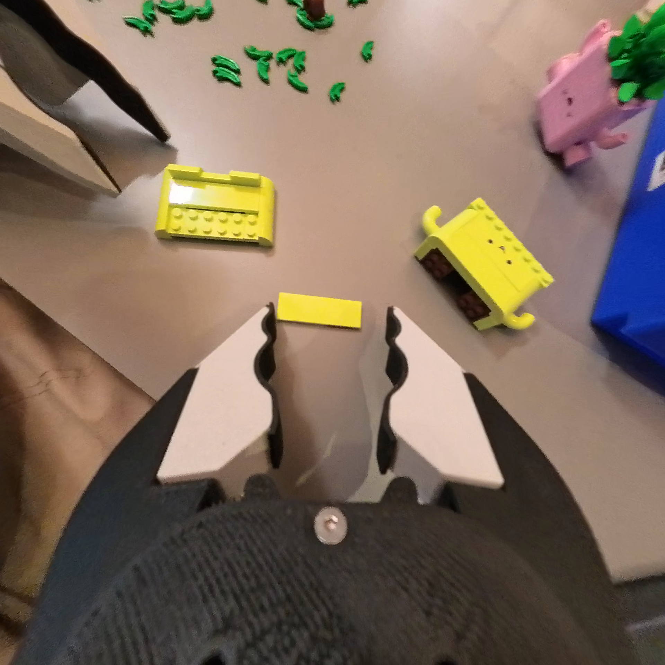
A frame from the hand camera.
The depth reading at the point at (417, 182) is nineteen centimetres.
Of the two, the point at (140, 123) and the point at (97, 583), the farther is the point at (140, 123).
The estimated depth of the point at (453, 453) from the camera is seven centimetres.
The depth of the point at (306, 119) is nineteen centimetres.
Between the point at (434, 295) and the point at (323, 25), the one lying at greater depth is the point at (323, 25).
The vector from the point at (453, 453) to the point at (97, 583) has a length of seven centimetres.
